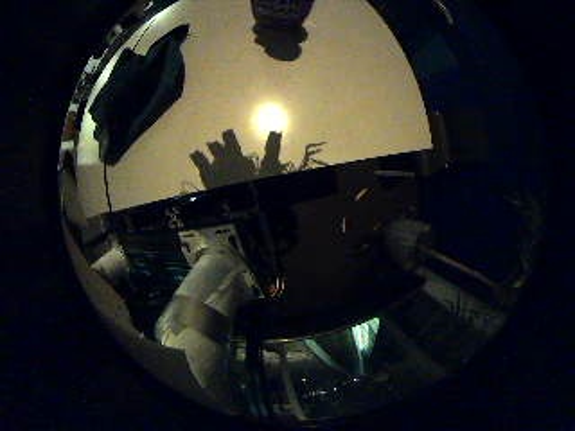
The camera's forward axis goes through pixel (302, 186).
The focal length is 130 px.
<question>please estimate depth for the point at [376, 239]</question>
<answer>47.9 inches</answer>
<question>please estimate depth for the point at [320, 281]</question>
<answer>45.2 inches</answer>
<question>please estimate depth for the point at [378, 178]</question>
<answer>46.1 inches</answer>
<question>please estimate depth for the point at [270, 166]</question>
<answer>7.3 inches</answer>
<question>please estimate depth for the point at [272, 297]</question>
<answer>24.0 inches</answer>
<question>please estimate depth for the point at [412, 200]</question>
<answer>50.7 inches</answer>
